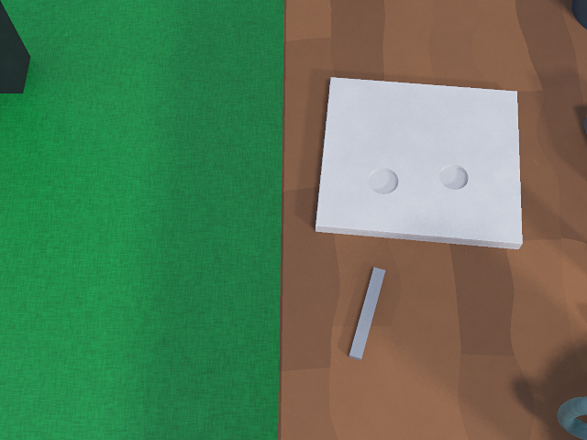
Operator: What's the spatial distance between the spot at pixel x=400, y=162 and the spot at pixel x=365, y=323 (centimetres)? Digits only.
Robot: 12.6
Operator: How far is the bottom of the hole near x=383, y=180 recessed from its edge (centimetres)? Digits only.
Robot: 0.4
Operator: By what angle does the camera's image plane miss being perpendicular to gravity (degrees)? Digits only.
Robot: 26
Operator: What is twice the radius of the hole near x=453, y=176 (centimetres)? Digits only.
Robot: 2.1
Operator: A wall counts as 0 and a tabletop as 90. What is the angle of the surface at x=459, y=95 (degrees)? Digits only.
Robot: 90
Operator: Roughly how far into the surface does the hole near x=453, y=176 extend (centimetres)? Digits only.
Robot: 0.5
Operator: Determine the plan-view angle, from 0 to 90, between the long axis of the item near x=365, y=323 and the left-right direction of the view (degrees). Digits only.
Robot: 73
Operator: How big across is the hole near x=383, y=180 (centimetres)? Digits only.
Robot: 2.2
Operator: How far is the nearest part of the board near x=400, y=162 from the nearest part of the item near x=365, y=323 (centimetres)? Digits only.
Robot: 2.6
